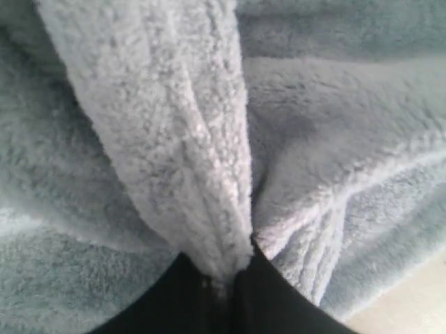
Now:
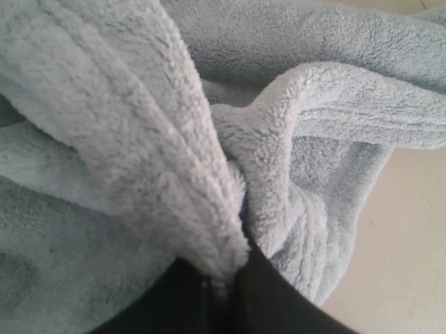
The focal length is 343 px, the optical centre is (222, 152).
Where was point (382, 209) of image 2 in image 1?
out of view
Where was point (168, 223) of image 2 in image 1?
moved
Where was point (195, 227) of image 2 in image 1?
moved
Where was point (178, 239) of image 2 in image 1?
moved
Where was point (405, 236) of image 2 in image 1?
out of view
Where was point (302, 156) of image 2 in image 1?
out of view
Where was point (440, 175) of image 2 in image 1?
out of view
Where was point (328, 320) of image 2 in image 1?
on the gripper
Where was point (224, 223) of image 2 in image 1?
moved
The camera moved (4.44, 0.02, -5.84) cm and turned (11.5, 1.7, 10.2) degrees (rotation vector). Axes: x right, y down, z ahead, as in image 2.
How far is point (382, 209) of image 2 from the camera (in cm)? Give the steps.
In image 1: out of view, so can't triangulate
Depth by eye ≈ 21.5 cm
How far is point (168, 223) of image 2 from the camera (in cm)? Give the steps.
In image 1: it moved, so can't triangulate
Depth by eye ≈ 8.6 cm
